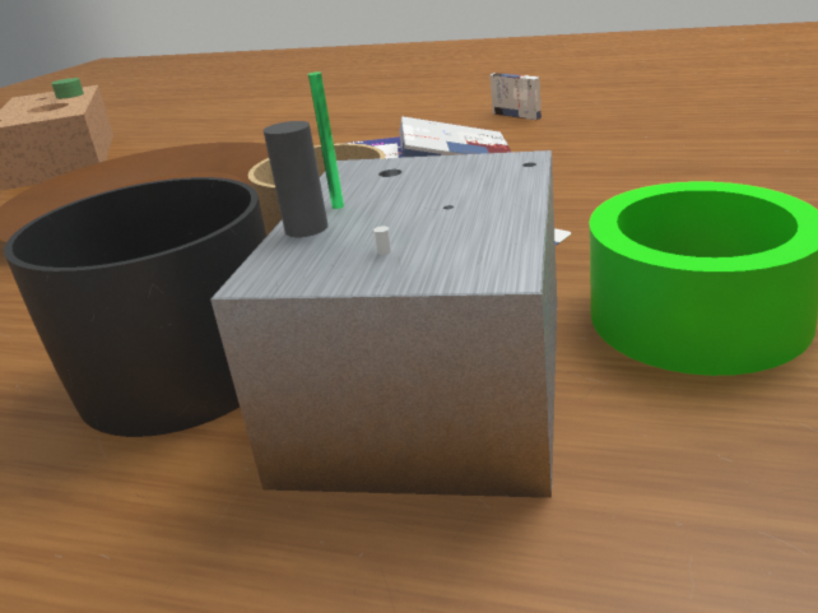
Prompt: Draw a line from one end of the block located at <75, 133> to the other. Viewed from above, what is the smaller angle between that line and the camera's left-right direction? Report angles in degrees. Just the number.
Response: 74

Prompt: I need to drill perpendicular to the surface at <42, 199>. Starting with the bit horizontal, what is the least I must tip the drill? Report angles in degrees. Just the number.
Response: 79

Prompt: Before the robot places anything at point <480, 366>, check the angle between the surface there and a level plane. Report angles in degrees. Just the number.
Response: 90

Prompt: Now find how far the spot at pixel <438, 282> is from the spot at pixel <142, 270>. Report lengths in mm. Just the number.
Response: 117

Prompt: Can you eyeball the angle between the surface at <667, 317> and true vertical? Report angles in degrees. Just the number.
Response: 0

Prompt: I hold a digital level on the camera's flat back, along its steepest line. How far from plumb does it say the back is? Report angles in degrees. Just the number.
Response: 28

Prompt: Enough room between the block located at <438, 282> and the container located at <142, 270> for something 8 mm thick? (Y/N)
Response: Y

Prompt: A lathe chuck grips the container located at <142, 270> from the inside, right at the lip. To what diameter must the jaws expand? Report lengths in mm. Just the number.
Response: 94

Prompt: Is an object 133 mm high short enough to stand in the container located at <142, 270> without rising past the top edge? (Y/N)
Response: N

